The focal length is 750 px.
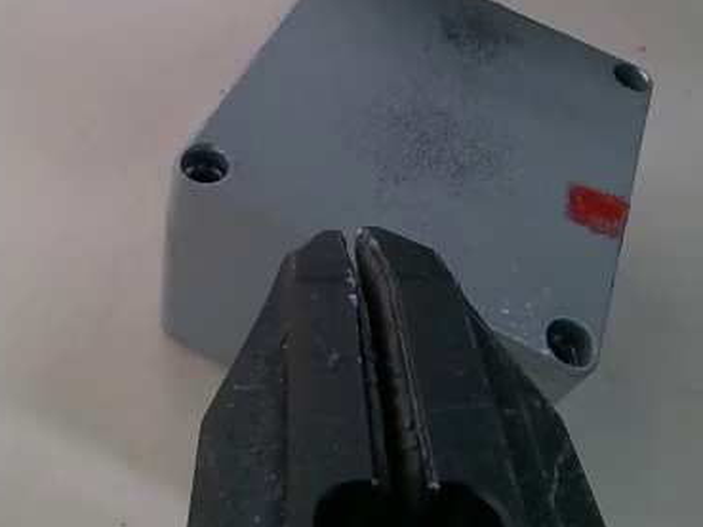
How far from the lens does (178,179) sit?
110 millimetres

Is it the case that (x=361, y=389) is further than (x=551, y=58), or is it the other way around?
(x=551, y=58)

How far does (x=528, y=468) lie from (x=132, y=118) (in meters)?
0.139

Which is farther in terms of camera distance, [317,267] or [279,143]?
[279,143]

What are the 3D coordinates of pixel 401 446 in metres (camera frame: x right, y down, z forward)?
(0.004, 0.015, 0.062)

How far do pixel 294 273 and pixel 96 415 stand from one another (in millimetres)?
68

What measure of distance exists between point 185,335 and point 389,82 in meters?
0.060

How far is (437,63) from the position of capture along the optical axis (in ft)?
0.445

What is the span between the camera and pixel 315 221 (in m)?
0.111

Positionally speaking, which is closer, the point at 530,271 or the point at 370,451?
the point at 370,451

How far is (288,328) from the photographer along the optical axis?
0.073 meters

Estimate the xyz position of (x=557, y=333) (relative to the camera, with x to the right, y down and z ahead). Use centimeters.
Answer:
(3.0, 1.0, 11.5)

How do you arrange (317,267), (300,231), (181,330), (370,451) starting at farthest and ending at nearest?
(181,330) > (300,231) > (317,267) > (370,451)

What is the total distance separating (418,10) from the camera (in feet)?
0.455

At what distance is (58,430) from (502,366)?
93 mm

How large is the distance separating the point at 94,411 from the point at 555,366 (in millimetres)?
81

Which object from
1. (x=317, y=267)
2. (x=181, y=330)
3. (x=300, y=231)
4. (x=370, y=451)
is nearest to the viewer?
(x=370, y=451)

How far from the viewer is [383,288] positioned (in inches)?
3.22

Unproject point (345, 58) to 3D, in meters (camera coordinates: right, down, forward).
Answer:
(-0.001, -0.037, 0.131)

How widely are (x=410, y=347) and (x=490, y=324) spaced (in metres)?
0.042

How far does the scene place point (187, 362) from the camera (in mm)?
145

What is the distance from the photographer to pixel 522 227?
0.399 ft

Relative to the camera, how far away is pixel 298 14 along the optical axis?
13.3cm
